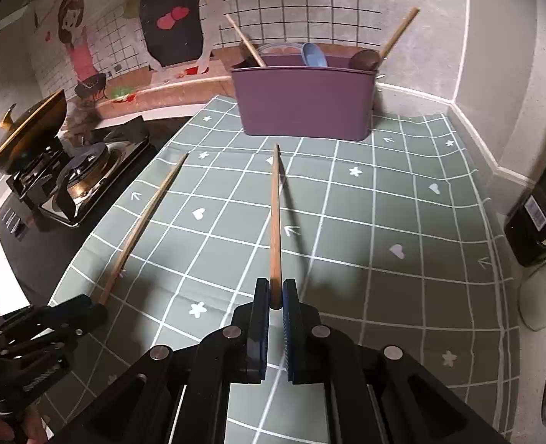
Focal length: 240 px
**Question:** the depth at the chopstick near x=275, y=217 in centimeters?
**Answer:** about 17.5 cm

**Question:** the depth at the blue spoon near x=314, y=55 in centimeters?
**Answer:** about 27.0 cm

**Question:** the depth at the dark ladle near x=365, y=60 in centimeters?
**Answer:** about 20.4 cm

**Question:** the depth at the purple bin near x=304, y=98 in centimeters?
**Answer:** about 26.9 cm

